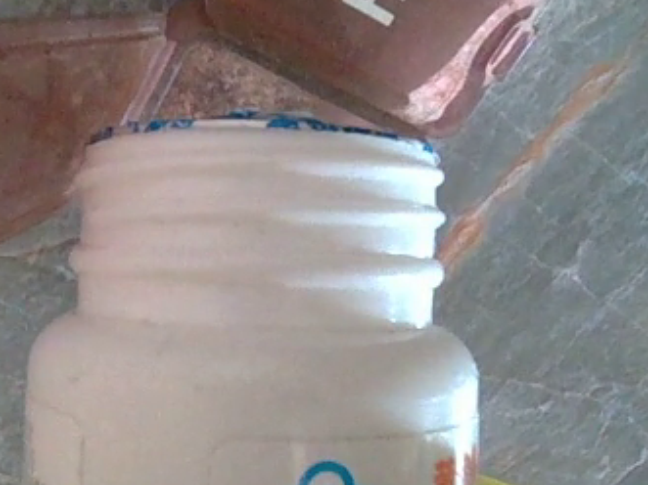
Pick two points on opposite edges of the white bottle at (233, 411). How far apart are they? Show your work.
True size ≈ 3.7 cm
Endpoints: (28, 411), (476, 411)
Apparent size = 476 - 28 = 448 px
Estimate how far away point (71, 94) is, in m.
0.114
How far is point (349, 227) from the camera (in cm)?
5.7
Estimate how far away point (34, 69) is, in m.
0.112
